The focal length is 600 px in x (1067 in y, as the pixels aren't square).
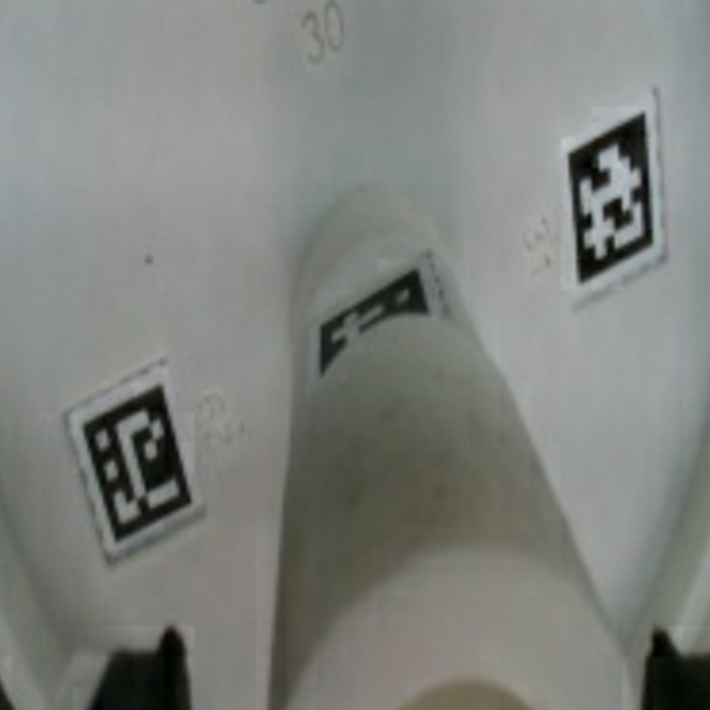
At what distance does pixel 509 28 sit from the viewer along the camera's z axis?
5.54 inches

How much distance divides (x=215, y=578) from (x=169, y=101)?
7.1cm

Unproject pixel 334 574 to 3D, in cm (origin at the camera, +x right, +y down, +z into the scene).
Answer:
(-0.2, 1.4, 6.8)

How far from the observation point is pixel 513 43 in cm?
14.1

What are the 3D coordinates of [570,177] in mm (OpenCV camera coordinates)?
(54, -25, 149)

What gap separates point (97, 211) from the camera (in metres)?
0.143

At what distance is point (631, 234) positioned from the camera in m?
0.153

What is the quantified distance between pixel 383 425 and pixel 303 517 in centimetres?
1.3

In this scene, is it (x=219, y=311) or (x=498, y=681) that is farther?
(x=219, y=311)

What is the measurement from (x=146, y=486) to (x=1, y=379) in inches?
1.40

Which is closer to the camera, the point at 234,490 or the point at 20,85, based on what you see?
the point at 20,85

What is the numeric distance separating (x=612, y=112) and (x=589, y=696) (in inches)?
4.16

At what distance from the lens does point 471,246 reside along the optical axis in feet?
0.495

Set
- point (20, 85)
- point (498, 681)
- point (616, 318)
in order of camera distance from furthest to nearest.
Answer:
point (616, 318) > point (20, 85) > point (498, 681)

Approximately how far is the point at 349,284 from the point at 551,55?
5.9cm

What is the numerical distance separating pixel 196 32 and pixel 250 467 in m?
0.062

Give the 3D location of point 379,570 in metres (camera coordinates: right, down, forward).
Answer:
(0.003, 0.013, 0.064)

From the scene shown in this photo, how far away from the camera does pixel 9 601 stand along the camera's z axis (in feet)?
0.495

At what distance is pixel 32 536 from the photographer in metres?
0.157

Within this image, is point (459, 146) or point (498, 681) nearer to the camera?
point (498, 681)

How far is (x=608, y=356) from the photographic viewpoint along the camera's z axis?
0.523 feet

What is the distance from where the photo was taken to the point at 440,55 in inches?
5.54

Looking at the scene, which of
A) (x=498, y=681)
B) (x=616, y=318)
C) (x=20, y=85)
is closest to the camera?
(x=498, y=681)
